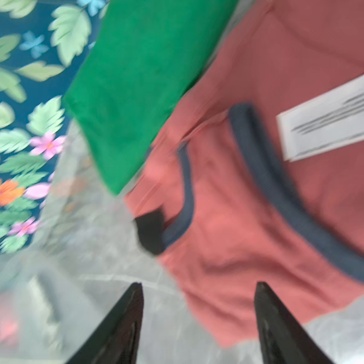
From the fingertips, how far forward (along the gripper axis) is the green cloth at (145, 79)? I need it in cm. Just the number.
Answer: 18.2
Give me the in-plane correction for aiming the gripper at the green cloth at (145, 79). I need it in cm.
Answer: left 5.3, up 7.9
